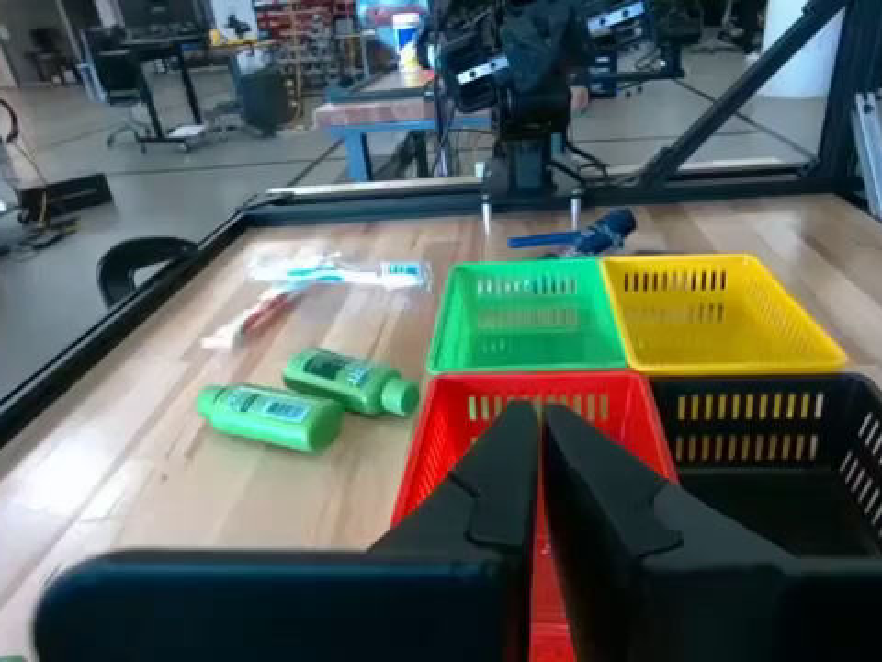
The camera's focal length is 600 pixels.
(1) Check the distance from my fingertips to the red basket at x=607, y=396.
Solution: 0.211 m
(2) Check the distance from my fingertips to the green bottle at x=350, y=379.
Solution: 0.297 m
